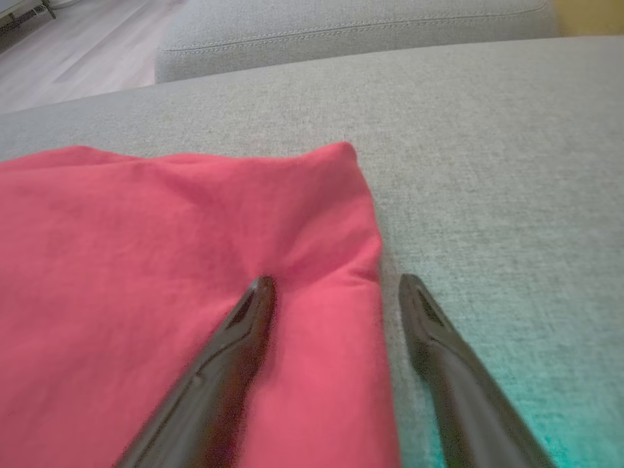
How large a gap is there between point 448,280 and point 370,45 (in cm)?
38.7

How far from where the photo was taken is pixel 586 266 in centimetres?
9.3

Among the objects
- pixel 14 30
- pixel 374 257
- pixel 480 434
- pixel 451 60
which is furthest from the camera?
pixel 14 30

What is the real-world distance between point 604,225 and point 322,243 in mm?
96

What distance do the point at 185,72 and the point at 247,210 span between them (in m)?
0.420

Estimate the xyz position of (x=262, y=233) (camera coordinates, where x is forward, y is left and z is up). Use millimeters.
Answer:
(106, 16, 0)

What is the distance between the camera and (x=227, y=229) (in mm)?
109

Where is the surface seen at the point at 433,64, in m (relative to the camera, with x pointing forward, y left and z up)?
(0.210, -0.078, 0.109)

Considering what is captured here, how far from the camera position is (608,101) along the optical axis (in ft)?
0.509

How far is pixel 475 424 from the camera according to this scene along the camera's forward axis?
56 mm

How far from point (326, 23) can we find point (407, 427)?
1.463 feet

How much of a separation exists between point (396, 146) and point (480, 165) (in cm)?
3.7

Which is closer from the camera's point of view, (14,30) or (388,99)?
(388,99)

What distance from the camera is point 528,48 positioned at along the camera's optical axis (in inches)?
8.66

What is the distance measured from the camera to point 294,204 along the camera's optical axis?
0.345 feet

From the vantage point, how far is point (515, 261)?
0.321 ft

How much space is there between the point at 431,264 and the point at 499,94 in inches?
4.87

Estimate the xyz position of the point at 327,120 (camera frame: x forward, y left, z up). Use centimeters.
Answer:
(16.9, -0.8, 5.8)

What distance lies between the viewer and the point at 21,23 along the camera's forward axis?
237.3cm

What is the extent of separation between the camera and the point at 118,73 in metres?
1.371

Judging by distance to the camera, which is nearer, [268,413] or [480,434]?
[480,434]

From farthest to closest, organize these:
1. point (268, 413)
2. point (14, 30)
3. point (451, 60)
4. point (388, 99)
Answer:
point (14, 30)
point (451, 60)
point (388, 99)
point (268, 413)

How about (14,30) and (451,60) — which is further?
(14,30)
